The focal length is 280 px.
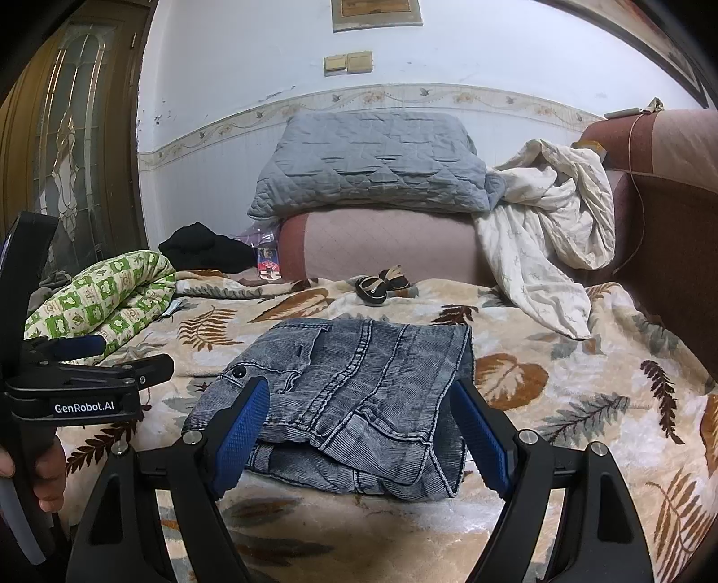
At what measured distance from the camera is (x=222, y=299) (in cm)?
56.3

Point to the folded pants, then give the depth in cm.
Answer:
(354,395), 22.5 cm

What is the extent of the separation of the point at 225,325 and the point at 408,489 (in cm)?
42.3

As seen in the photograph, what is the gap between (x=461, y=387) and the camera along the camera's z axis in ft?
0.334

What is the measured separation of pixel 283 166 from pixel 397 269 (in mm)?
413

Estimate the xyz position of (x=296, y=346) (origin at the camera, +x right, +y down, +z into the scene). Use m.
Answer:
(-0.063, 0.040, 0.274)

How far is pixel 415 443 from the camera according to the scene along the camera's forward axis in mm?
181

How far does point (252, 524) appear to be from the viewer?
0.148 metres

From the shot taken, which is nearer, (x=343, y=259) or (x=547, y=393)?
(x=547, y=393)

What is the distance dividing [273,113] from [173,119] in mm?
575

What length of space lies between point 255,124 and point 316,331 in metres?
0.940

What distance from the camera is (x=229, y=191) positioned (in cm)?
92.7

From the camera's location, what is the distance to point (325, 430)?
165mm

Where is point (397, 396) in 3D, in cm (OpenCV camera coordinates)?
(3.4, 7.6, 22.6)

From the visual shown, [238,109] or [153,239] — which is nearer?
[238,109]

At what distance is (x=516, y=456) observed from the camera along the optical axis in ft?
0.209

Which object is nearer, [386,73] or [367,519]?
[367,519]

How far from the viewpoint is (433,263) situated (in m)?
0.605
